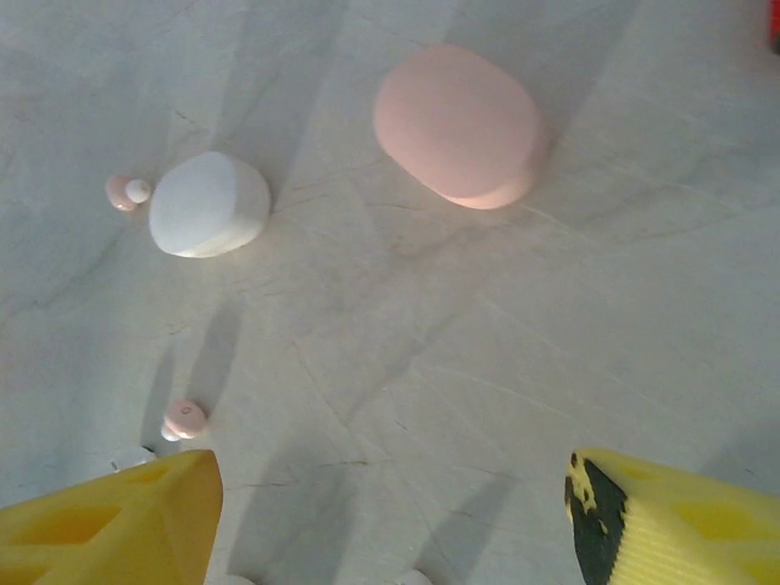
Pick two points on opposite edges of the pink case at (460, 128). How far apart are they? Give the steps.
True span ≈ 4.1 cm
Opposite edges: (423, 184), (500, 69)
Span in pixels = √((500 − 423)² + (184 − 69)²) = 138 px
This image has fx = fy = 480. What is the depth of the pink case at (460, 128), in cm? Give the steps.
Distance from the camera = focal length × true span ÷ span in pixels = 480 × 4.1 ÷ 138 = 14.3 cm
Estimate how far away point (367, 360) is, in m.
0.189
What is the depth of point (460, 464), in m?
0.168
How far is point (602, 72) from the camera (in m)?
0.150
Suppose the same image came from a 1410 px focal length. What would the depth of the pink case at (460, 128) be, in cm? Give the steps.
Distance from the camera = focal length × true span ÷ span in pixels = 1410 × 4.1 ÷ 138 = 41.9 cm
